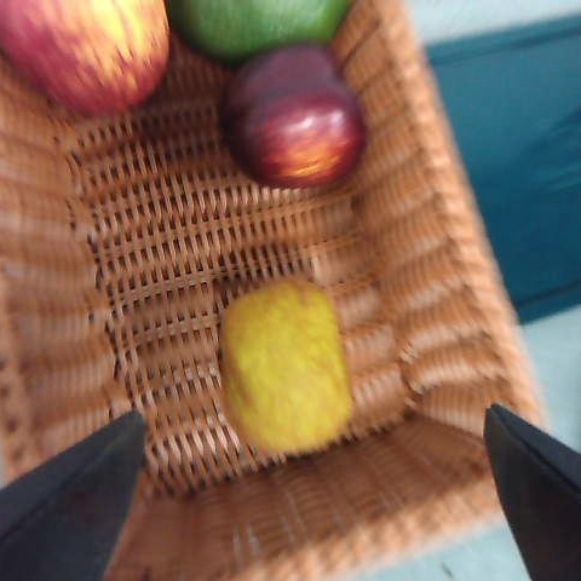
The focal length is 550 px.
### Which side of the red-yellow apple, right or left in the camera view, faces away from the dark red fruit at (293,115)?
left

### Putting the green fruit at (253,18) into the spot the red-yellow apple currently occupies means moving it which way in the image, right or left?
left

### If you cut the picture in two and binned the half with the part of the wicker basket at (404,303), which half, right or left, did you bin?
right

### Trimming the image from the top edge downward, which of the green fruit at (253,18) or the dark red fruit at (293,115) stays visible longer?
the dark red fruit

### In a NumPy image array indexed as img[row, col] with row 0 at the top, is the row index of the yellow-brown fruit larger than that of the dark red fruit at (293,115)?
yes

